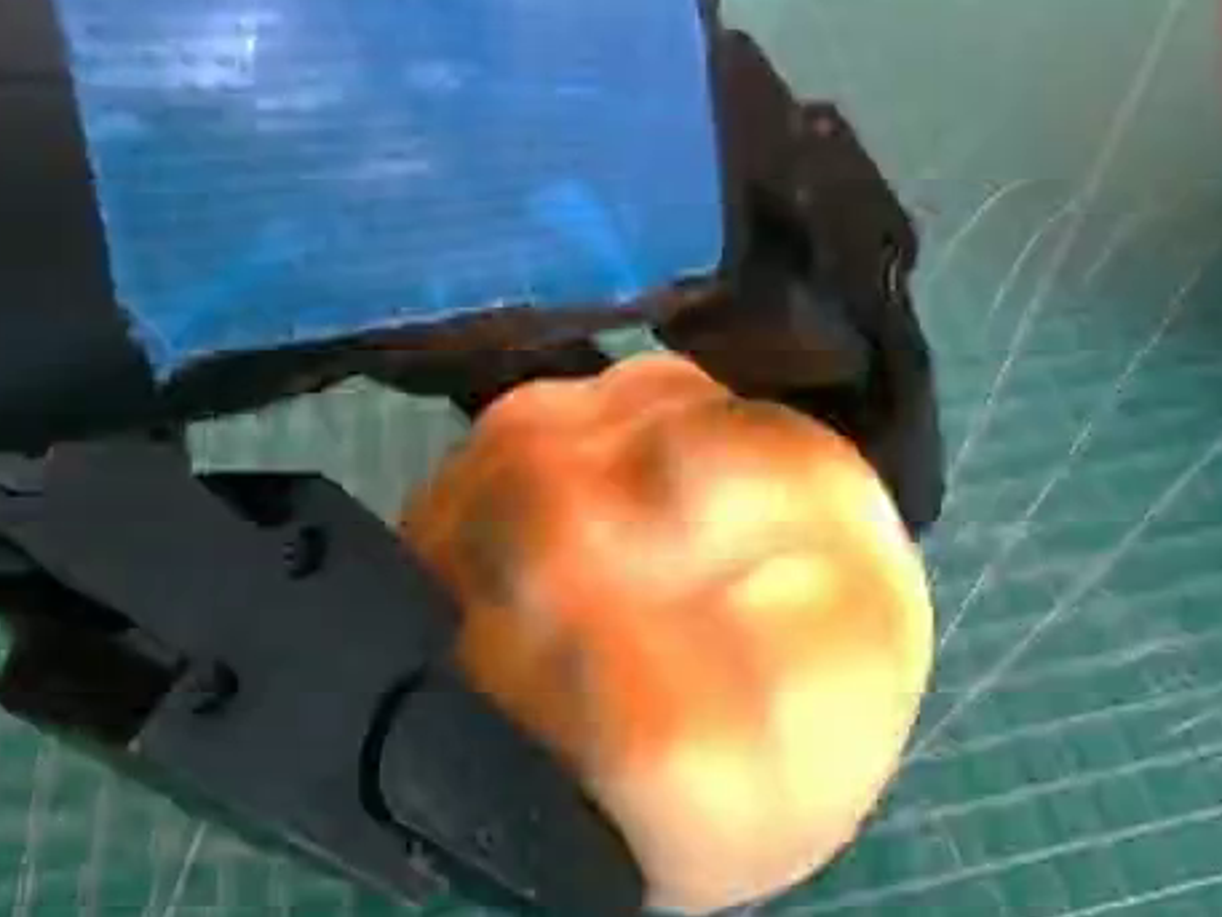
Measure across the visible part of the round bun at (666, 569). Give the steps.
True size ≈ 6.2 cm
Opposite edges: (521, 385), (863, 817)
Size in pixels = √((863 - 521)² + (817 - 385)²) = 551 px
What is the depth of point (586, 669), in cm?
10.3
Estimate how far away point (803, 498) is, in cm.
11.2
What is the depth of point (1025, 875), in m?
0.160
